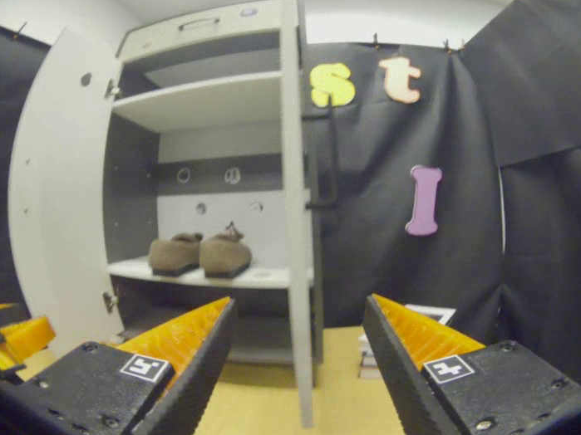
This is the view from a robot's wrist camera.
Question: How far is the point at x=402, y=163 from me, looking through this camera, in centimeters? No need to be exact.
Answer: 91 centimeters

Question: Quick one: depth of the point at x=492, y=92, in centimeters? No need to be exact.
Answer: 72 centimeters

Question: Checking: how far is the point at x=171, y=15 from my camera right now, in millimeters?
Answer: 479 millimeters

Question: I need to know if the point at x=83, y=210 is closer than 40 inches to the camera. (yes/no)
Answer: Yes

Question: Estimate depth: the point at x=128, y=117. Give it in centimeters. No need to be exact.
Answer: 59 centimeters

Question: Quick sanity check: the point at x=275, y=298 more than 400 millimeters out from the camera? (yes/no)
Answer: Yes

